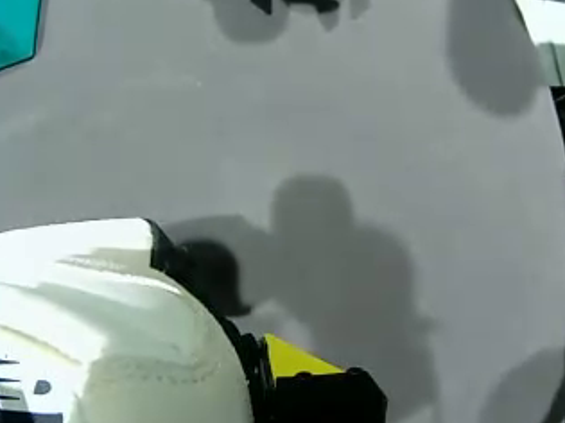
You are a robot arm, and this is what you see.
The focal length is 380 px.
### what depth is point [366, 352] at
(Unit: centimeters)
Somewhere near 34.8 cm.

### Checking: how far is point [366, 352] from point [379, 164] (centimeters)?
Straight line: 18.3 cm.

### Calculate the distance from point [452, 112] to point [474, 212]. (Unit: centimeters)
I get 10.7 cm.

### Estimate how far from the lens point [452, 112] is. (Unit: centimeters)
I'd say 36.4 cm.

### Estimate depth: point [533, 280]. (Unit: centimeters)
Roughly 35.9 cm from the viewpoint.

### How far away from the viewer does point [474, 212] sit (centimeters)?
About 36.0 cm.

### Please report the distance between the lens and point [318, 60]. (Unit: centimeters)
Looks like 36.1 cm.

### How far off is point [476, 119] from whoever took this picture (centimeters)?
Its depth is about 36.5 cm.

